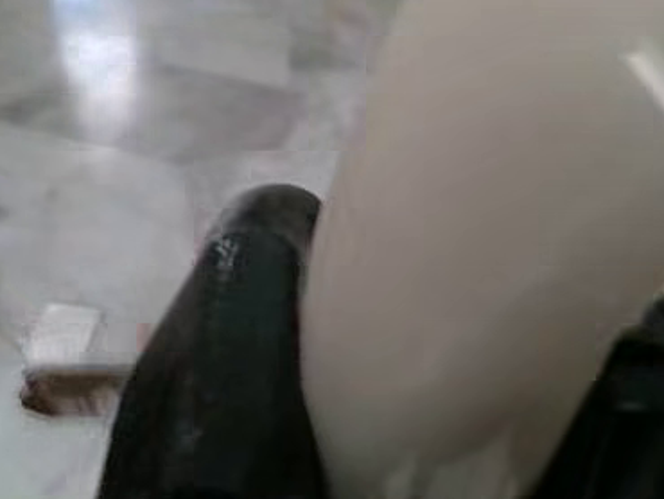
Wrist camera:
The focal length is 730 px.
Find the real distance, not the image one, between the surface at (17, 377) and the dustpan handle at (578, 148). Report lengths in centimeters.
98 cm.
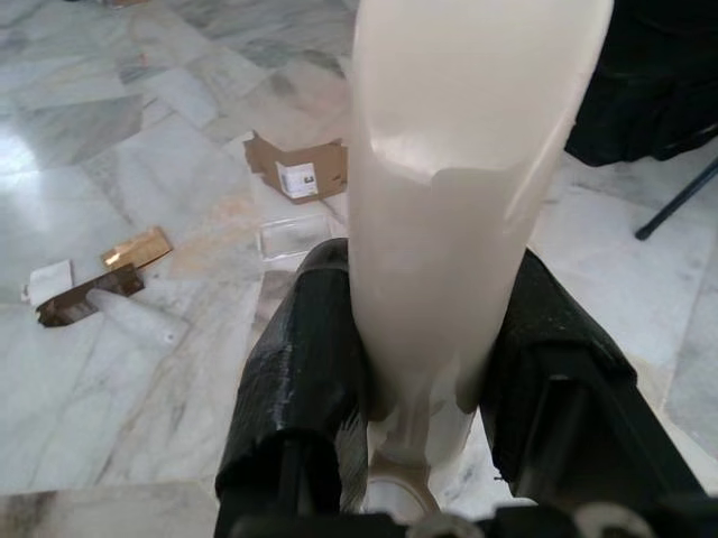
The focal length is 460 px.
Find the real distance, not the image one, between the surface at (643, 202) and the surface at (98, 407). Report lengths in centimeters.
121 cm.
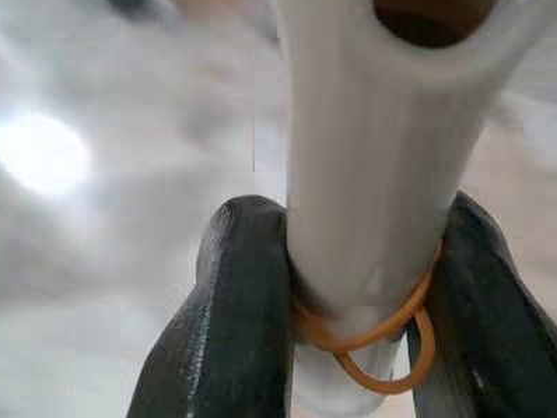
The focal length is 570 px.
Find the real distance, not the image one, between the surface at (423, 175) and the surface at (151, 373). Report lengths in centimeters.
4 cm.
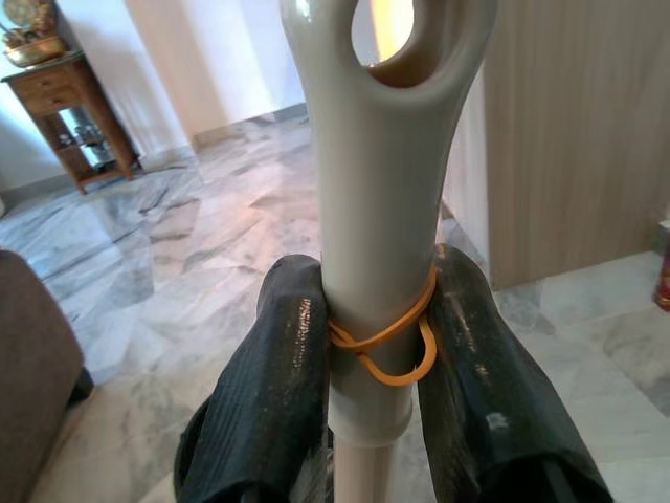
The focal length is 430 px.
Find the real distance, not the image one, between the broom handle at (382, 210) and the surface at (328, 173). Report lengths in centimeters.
1 cm.
